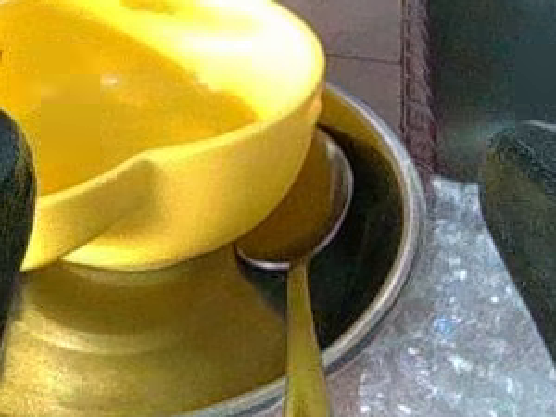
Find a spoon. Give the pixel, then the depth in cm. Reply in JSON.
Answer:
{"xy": [301, 301], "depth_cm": 17.0}

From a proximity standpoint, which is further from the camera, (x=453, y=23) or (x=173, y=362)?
(x=453, y=23)

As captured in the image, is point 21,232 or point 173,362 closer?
point 21,232

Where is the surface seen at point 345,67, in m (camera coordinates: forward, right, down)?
(0.314, 0.028, -0.060)

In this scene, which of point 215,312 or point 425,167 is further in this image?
point 425,167

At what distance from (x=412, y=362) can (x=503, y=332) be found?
0.023 metres

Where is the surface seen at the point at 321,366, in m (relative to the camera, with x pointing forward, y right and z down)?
(0.156, 0.008, 0.031)

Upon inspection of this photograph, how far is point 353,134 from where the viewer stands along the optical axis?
22.9 centimetres

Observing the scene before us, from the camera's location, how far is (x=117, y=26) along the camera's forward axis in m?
0.243

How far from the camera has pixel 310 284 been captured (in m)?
0.189

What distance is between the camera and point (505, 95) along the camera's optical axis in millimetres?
500

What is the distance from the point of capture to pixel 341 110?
0.771ft

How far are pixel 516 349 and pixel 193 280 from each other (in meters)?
0.082

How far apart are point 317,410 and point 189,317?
57 mm

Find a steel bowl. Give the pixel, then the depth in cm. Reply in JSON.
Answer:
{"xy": [377, 245], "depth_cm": 19.4}

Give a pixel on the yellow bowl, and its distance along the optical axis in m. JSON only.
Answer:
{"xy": [125, 101], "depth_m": 0.244}

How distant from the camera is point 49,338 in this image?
18.4 centimetres

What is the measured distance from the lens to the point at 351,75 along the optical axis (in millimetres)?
309

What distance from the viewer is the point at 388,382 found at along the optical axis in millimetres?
163

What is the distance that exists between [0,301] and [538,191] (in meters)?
0.066
